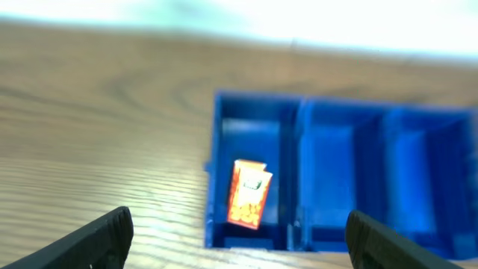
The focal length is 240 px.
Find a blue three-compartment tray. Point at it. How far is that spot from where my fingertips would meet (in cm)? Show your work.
Where the fingertips would meet: at (234, 224), depth ≈ 9.6 cm
Blue three-compartment tray: at (377, 158), depth ≈ 27.7 cm
Ahead = object depth - fingertip depth = 27.7 - 9.6 = 18.1 cm
Right of the fingertips ≈ 16.5 cm
Down from the fingertips ≈ -0.9 cm
Distance = √(ahead² + right² + down²) = √(18.1² + 16.5² + (-0.9)²) = 24.5 cm
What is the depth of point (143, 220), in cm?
29.9
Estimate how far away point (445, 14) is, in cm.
27.8
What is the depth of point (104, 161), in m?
0.312
